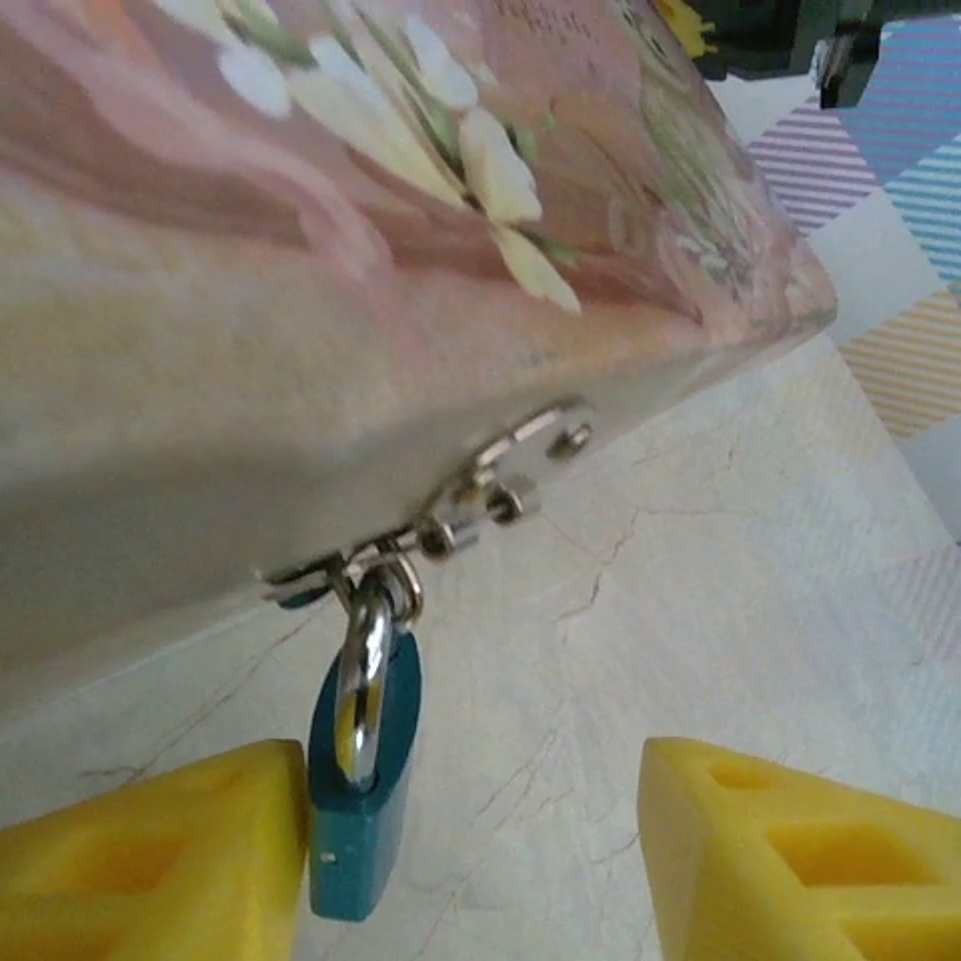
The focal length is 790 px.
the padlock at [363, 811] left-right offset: Left 0.4 inches.
